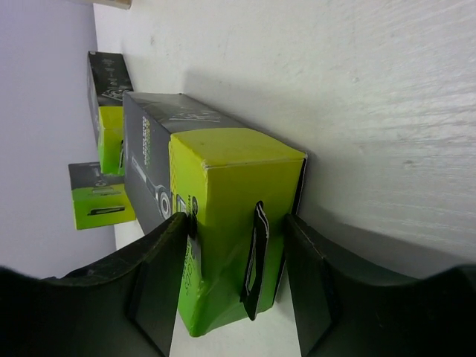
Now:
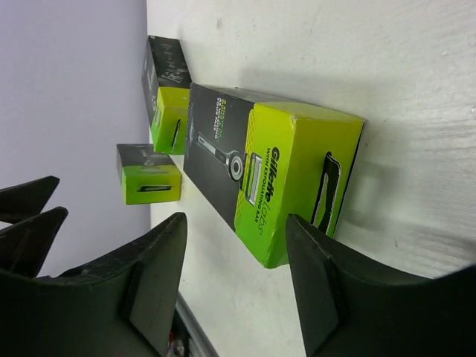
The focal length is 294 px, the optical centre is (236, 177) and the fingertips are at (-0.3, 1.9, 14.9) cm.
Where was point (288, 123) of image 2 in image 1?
[201, 172]
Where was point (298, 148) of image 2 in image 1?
[215, 203]
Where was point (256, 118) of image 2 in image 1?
[174, 154]
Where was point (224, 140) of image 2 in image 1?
[153, 168]
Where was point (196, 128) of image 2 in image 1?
[130, 148]
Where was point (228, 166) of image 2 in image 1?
[158, 201]
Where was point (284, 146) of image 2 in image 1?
[201, 198]
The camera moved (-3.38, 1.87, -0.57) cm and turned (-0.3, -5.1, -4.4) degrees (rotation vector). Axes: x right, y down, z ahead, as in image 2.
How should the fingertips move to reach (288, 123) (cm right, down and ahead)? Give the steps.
In image 1: (201, 172)
Lens distortion: small
Without the rotation = (201, 172) rotated by (0.3, 5.1, 4.4) degrees = (228, 169)
Shift in x = 228 - 288 = -60 px
Pixels from centre = 228 - 236 = -8 px
Depth = (focal length · move right - pixels from centre · move ahead) / shift = (294 · (-3.38) - (-8) · (-0.57)) / (-60) = (-993.72 - 4.56) / (-60) = -998.28 / (-60) = 16.6 cm
Right of the camera = (x - centre x) · depth / focal length = (288 - 236) · 16.6 / 294 = 2.9 cm
Down from the camera = (y - centre y) · depth / focal length = (123 - 177) · 16.6 / 294 = -3.0 cm
Offset = (right, down, depth) - fingertips = (2.9, -3.0, 16.6) - (-0.3, 1.9, 14.9) = (3.2, -4.9, 1.7) cm
If I closed now, would that point be between the fingertips? no
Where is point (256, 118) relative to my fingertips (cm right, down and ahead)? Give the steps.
In image 1: (174, 154)
Lens distortion: small
Without the rotation = (174, 154) rotated by (0.3, 5.1, 4.4) degrees = (203, 149)
Shift in x = 203 - 256 = -53 px
Pixels from centre = 203 - 236 = -33 px
Depth = (focal length · move right - pixels from centre · move ahead) / shift = (294 · (-3.38) - (-33) · (-0.57)) / (-53) = (-993.72 - 18.81) / (-53) = -1012.53 / (-53) = 19.1 cm
Right of the camera = (x - centre x) · depth / focal length = (256 - 236) · 19.1 / 294 = 1.3 cm
Down from the camera = (y - centre y) · depth / focal length = (118 - 177) · 19.1 / 294 = -3.8 cm
Offset = (right, down, depth) - fingertips = (1.3, -3.8, 19.1) - (-0.3, 1.9, 14.9) = (1.6, -5.7, 4.2) cm
If I closed now, would that point be between the fingertips? no
